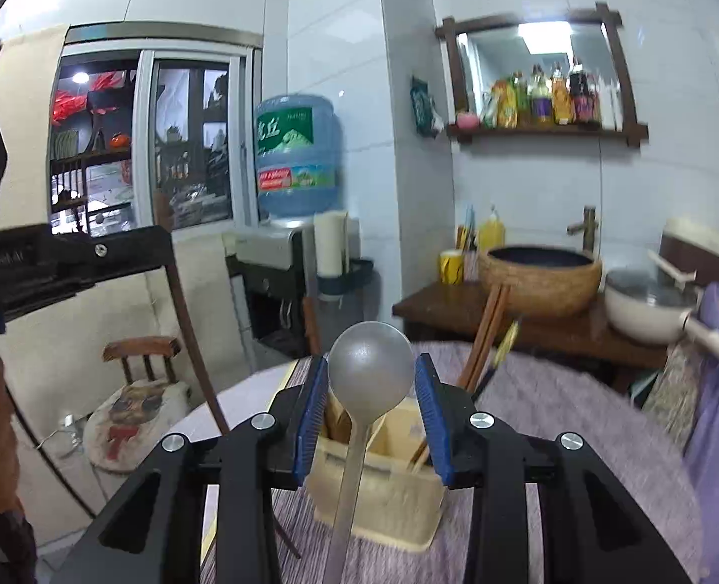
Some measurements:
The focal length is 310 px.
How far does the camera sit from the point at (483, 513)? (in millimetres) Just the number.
47

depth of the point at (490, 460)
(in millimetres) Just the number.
61

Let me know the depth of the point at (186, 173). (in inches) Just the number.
35.6

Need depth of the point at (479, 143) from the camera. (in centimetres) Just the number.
101.4

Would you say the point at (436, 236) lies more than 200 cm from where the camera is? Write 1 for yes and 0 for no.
0

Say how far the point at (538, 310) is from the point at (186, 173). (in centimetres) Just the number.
117.7

